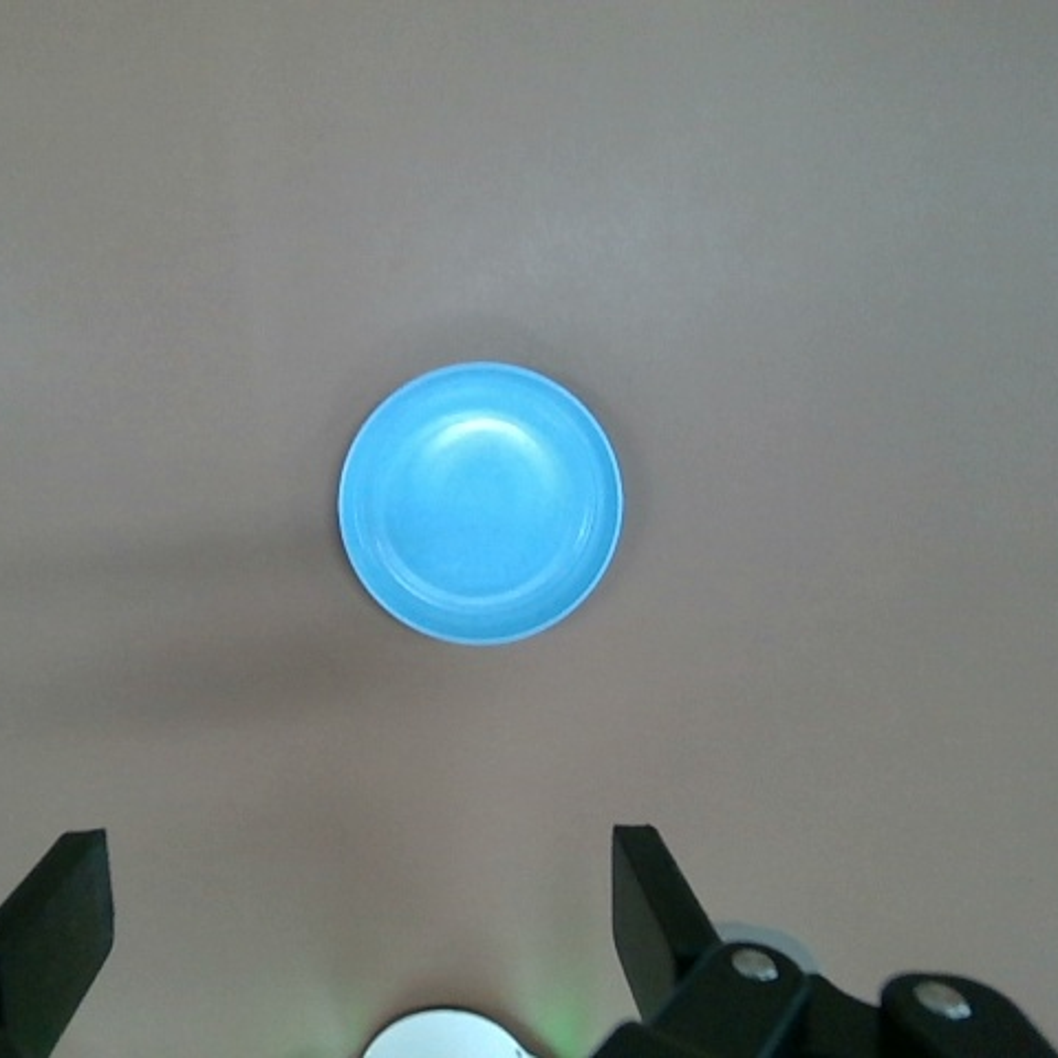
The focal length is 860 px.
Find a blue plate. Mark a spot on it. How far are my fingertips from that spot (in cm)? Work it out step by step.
Where the fingertips would meet: pixel (360, 843), depth ≈ 16.4 cm
Blue plate: pixel (483, 483), depth ≈ 61.1 cm
Forward = object depth - fingertip depth = 61.1 - 16.4 = 44.7 cm
Right of the fingertips ≈ 5.8 cm
Down from the fingertips ≈ -9.5 cm
Total distance = √(forward² + right² + down²) = √(44.7² + 5.8² + (-9.5)²) = 46.1 cm
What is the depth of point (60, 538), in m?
0.629
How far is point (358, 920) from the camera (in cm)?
67.9
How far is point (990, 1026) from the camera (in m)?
0.091
